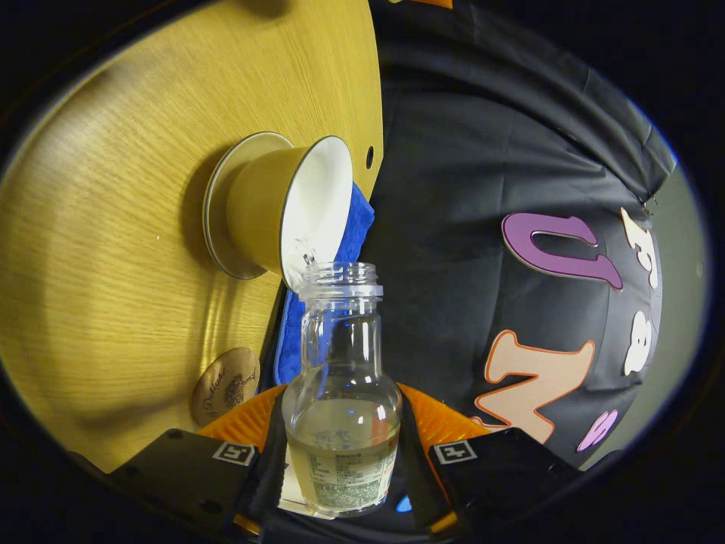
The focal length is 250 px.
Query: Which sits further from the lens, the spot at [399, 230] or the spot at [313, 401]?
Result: The farther one is the spot at [399, 230].
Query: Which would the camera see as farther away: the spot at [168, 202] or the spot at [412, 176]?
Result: Looks like the spot at [412, 176].
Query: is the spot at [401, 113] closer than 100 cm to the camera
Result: Yes
